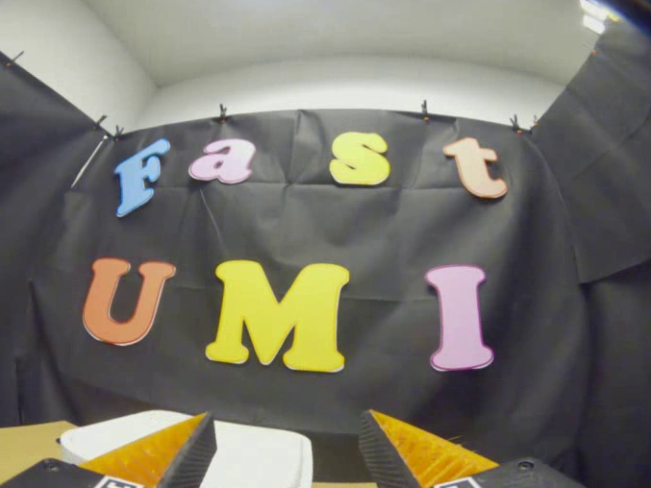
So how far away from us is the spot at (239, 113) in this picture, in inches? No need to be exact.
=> It's 44 inches away.
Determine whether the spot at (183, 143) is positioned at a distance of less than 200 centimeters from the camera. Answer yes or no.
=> Yes
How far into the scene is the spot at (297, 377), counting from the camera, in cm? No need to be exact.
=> I'd estimate 65 centimeters.
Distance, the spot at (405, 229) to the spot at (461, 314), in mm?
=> Straight line: 300 millimeters.
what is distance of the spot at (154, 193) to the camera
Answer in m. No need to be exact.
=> It's about 0.92 meters away.
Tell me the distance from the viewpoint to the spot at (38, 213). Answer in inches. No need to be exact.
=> It's roughly 30 inches from the lens.
